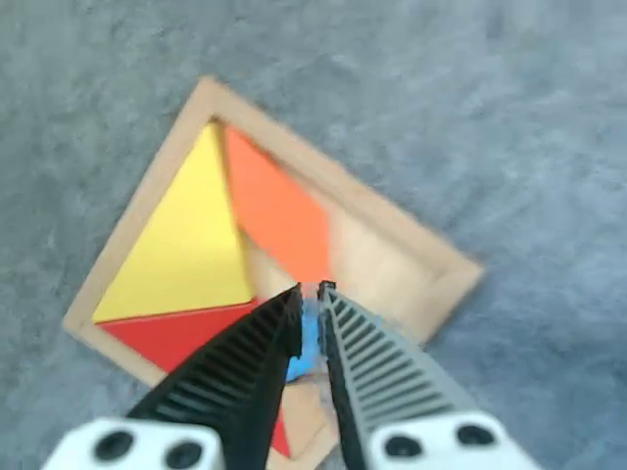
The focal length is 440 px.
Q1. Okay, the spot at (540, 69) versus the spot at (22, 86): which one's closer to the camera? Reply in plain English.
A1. Between the spot at (540, 69) and the spot at (22, 86), the one closer to the camera is the spot at (540, 69).

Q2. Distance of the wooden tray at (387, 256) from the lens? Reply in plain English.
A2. The camera sees the wooden tray at (387, 256) at a depth of 7 inches.

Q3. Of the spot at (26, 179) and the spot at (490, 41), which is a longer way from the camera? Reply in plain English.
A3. Out of the spot at (26, 179) and the spot at (490, 41), the one further from the camera is the spot at (26, 179).

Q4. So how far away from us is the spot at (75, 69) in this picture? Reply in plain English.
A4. The camera's distance to the spot at (75, 69) comes out to 7 inches.

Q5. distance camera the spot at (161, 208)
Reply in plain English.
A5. Measured from the camera, the spot at (161, 208) is 7 inches away.

